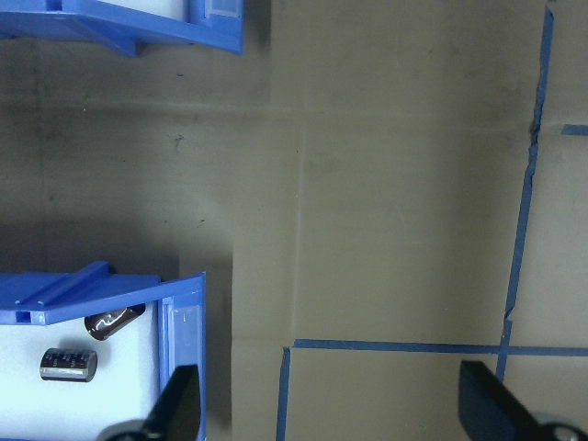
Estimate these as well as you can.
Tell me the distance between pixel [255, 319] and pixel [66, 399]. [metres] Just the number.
0.211

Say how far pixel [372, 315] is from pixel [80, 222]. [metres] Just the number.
0.317

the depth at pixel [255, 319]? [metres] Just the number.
0.452

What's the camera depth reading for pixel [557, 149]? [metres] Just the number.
0.431

